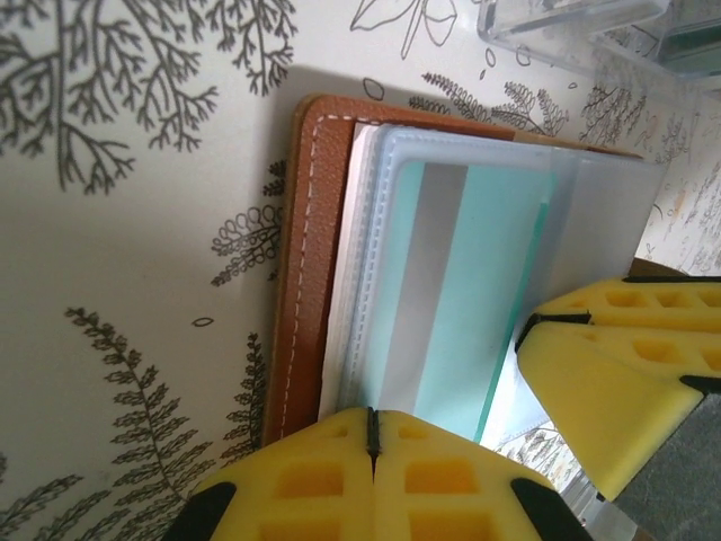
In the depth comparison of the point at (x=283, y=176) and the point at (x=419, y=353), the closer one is the point at (x=283, y=176).
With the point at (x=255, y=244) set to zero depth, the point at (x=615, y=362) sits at 0.03m.
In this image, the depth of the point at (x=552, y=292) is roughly 0.13m.
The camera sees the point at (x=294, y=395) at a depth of 0.08m.
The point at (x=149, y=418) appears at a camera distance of 0.07m.
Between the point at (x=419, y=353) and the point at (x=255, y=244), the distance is 0.05m.
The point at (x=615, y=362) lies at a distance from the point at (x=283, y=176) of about 0.08m.
